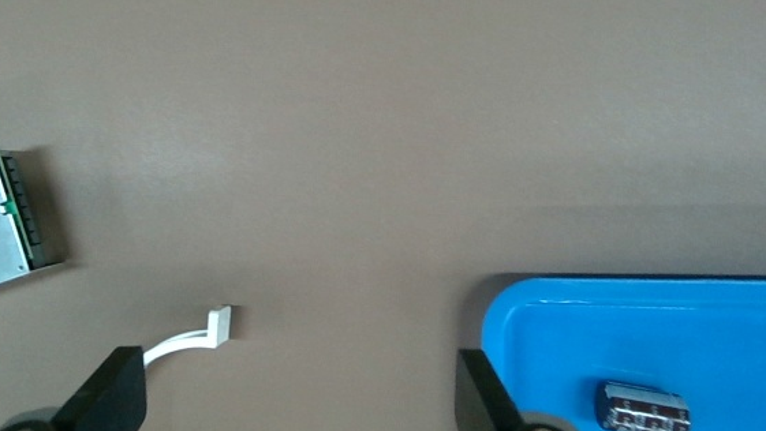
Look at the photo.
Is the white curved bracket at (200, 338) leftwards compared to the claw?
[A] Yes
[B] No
[A] Yes
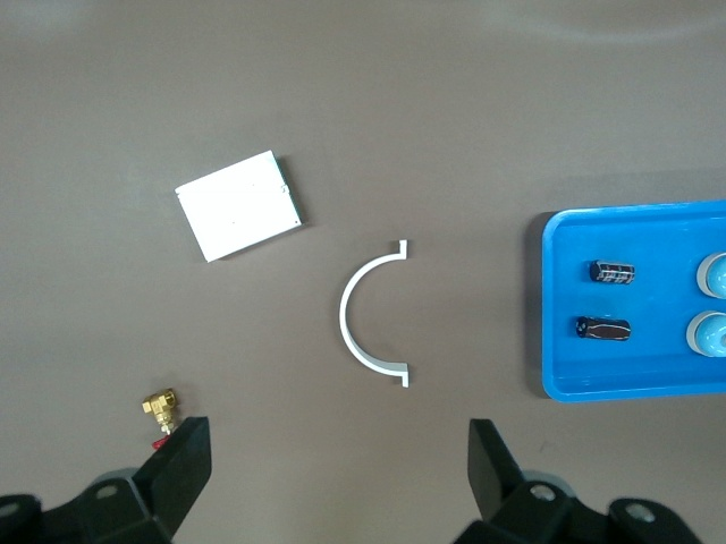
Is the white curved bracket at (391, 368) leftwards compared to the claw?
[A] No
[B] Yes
[A] No
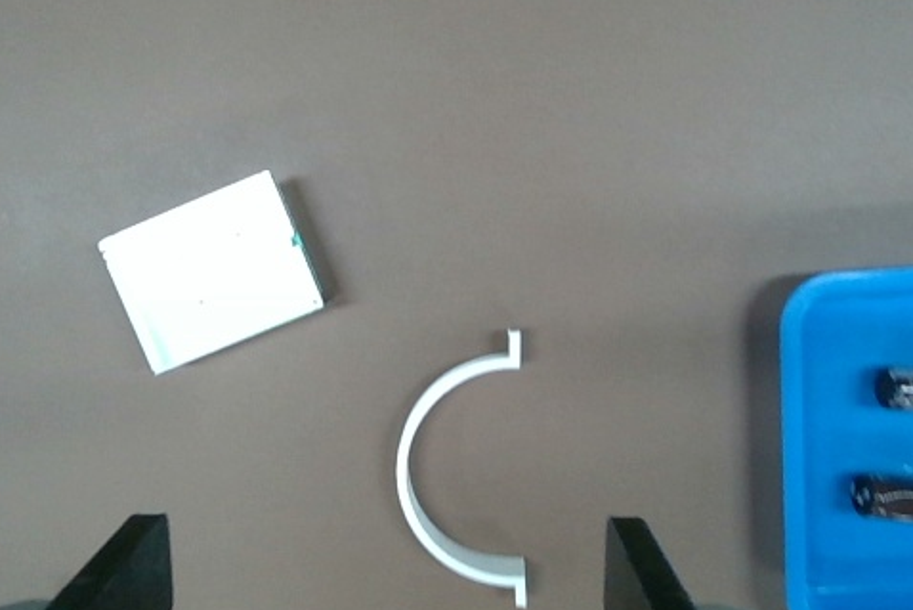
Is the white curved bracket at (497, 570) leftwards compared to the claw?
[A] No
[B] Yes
[A] No
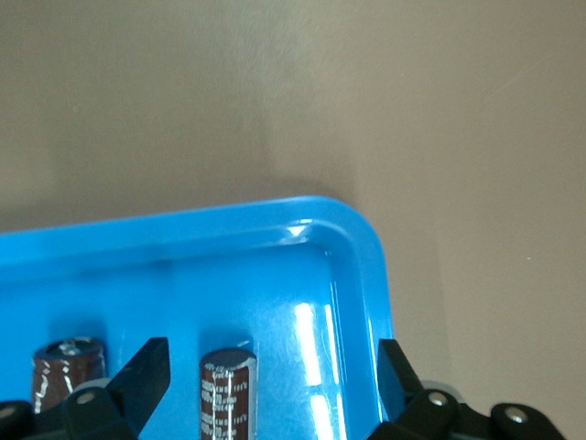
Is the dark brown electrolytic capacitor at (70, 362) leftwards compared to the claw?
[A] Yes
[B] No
[A] Yes
